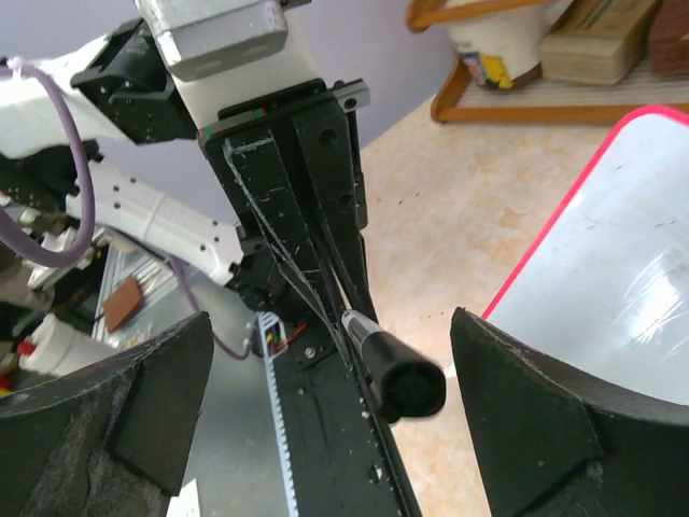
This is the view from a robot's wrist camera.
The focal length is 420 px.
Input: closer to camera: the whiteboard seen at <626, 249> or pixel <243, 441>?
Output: The whiteboard seen at <626, 249>.
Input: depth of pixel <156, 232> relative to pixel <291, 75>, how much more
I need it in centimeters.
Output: 30.2cm.
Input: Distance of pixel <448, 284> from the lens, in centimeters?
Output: 52.0cm.
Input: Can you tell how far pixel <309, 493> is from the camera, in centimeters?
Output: 47.1cm.
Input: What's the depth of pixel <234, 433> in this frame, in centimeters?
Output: 58.0cm.
